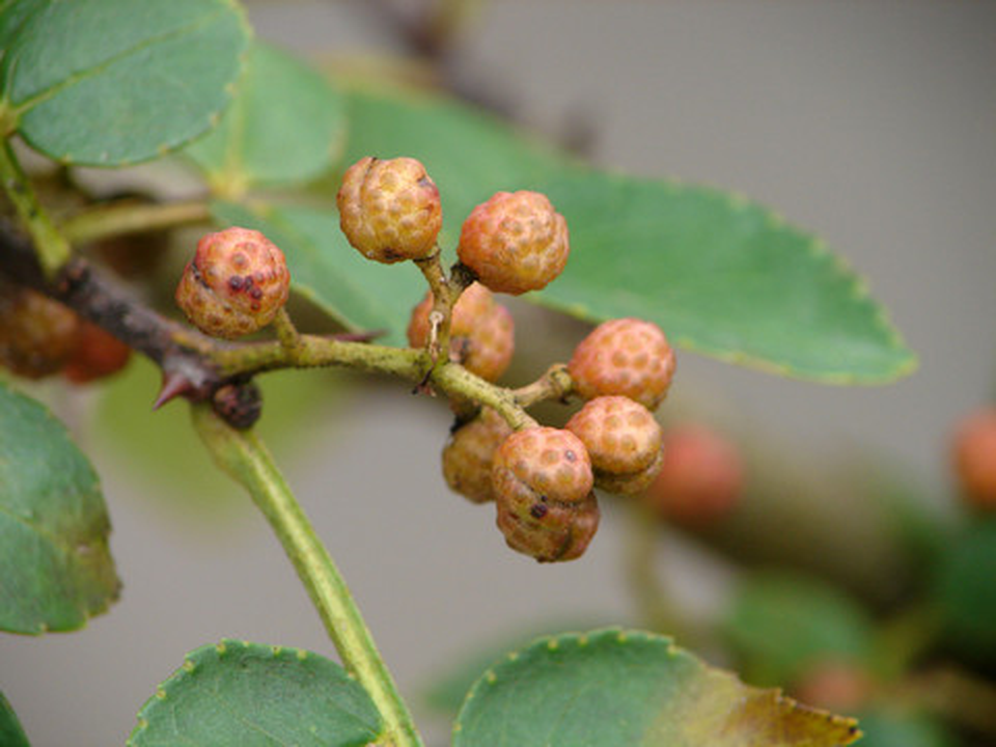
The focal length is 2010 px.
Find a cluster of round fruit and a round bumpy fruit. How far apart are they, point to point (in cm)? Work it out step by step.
Cluster of round fruit: pixel (484, 349), depth ≈ 9.8 cm
Round bumpy fruit: pixel (544, 492), depth ≈ 8.9 cm
Offset across the image ≈ 0.7 cm
Depth offset = 9.8 - 8.9 = 0.9 cm
Total distance = √(offset across the image² + depth offset²) = √(0.7² + 0.9²) = 1.1 cm
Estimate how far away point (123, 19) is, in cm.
10.4
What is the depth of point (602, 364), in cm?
9.5
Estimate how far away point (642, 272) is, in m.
0.123
